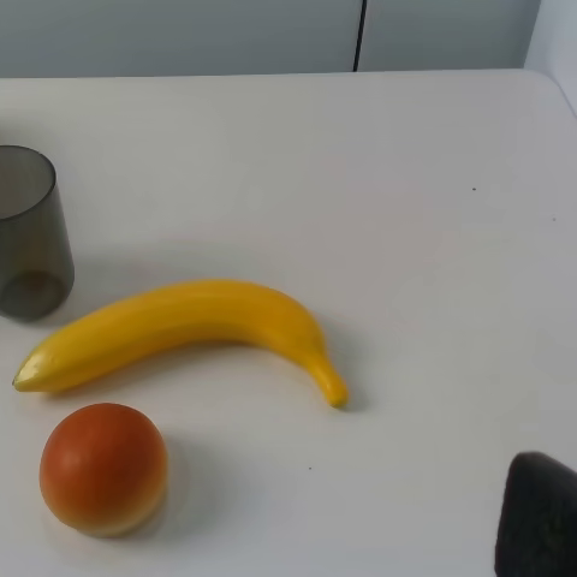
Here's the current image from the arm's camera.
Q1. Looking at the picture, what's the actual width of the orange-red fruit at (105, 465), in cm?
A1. about 6.4 cm

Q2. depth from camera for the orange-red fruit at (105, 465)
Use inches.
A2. about 14.0 in

